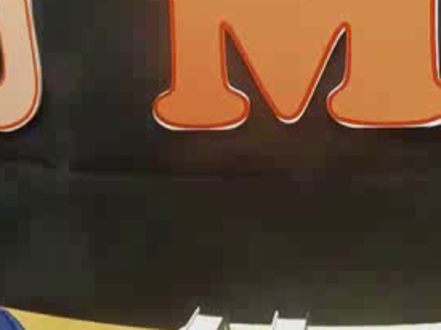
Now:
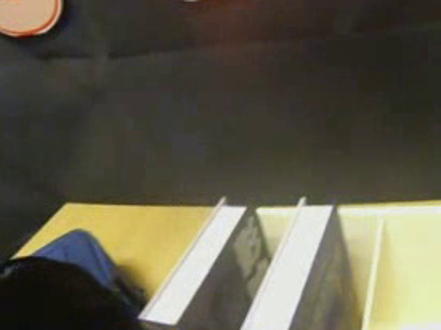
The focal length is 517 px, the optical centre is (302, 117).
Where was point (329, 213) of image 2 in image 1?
[303, 323]
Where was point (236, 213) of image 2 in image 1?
[212, 321]
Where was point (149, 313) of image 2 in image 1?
out of view
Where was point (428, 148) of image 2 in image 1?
[361, 285]
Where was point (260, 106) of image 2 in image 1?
[210, 235]
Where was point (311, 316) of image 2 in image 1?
out of view
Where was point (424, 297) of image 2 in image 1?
out of view
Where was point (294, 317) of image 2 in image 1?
out of view
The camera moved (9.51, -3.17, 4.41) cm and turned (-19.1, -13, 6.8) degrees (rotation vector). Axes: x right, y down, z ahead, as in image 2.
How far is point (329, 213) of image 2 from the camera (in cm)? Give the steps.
In image 1: (303, 323)
Lens distortion: too large to triangulate
Estimated depth ~ 40.1 cm
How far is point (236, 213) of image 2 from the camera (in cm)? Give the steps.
In image 1: (212, 321)
Lens distortion: too large to triangulate
Estimated depth ~ 42.2 cm
